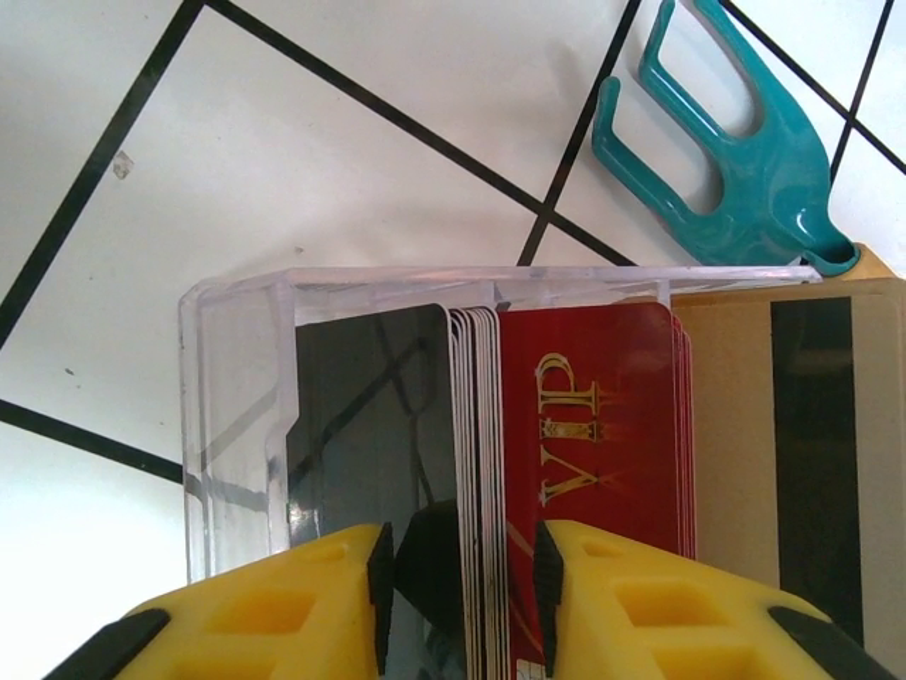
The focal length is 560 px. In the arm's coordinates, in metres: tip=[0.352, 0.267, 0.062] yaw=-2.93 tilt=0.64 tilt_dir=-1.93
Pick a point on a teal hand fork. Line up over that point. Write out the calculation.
Teal hand fork: at (769, 220)
Where the gripper would land: (464, 552)
Gap right in the image ≈ 0.125 m
Gap up in the image ≈ 0.079 m
Image right, in the arm's axes = (cos(yaw), sin(yaw)) = (cos(-2.93), sin(-2.93)) = (-0.978, -0.210)
Image up, in the arm's axes = (-sin(yaw), cos(yaw)) = (0.210, -0.978)
Move = gap right · image right + gap up · image up = 0.125 · (-0.978, -0.210) + 0.079 · (0.210, -0.978) = (-0.106, -0.104) m
Target = tip + move = (0.352, 0.267) + (-0.106, -0.104) = (0.246, 0.163) m
Length of the move = √((-0.106)² + (-0.104)²) = 0.148 m
Lined up before the move (within 0.02 m)? 0.148 ≥ 0.02, so no
